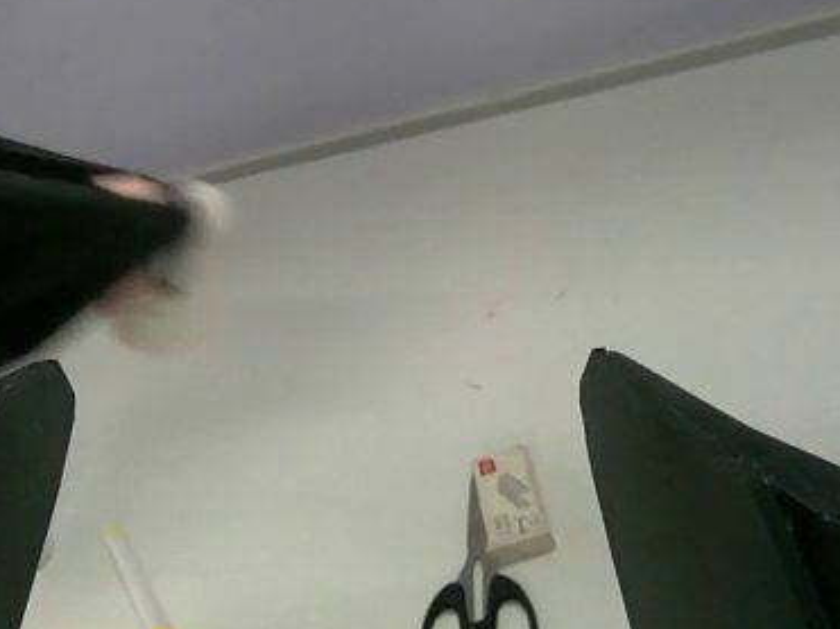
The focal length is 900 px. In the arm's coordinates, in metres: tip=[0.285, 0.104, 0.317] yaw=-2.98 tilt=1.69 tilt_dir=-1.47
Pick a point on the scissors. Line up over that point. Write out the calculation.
Scissors: at (499, 593)
Spot straight below the gripper: below the image
Gap right in the image ≈ -0.071 m
Gap up in the image ≈ 0.111 m
Image right, in the arm's axes = (cos(yaw), sin(yaw)) = (cos(-2.98), sin(-2.98)) = (-0.987, -0.161)
Image up, in the arm's axes = (-sin(yaw), cos(yaw)) = (0.161, -0.987)
Move = gap right * image right + gap up * image up = -0.071 * (-0.987, -0.161) + 0.111 * (0.161, -0.987) = (0.088, -0.098) m
Goal = tip + move = (0.285, 0.104) + (0.088, -0.098) = (0.373, 0.006) m
Length of the move = sqrt(0.088^2 + (-0.098)^2) = 0.132 m
Lined up before moving (within 0.02 m)? 0.132 >= 0.02, so no
